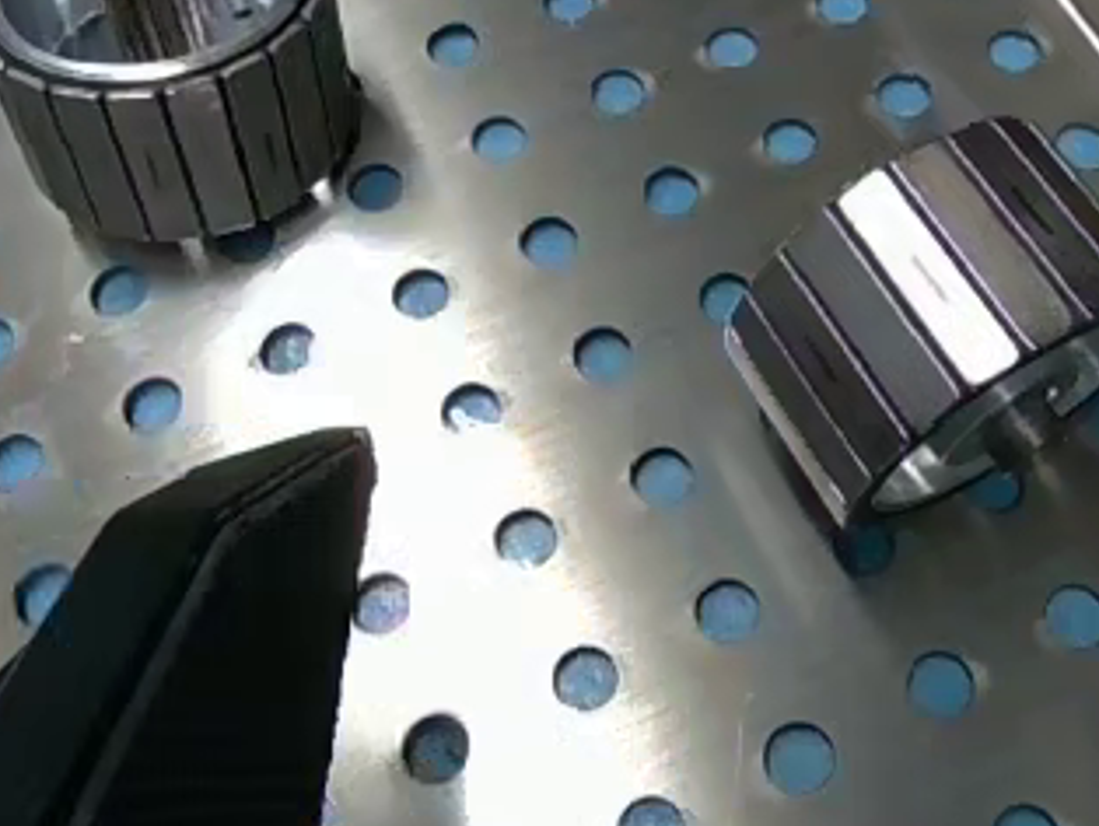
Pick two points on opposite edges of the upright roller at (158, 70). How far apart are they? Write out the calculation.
Physical span: about 3.5 cm
Edge pixels: (3, 109), (339, 25)
Apparent span = sqrt((339 - 3)^2 + (109 - 25)^2) = 346 px
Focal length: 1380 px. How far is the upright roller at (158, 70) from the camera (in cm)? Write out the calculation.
Depth = focal length * physical span / apparent span = 1380 * 3.5 / 346 = 14.0 cm
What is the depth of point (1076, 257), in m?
0.124
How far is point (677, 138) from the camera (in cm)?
16.7
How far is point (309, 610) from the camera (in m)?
0.088
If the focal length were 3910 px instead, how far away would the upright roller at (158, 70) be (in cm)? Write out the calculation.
Depth = focal length * physical span / apparent span = 3910 * 3.5 / 346 = 39.6 cm
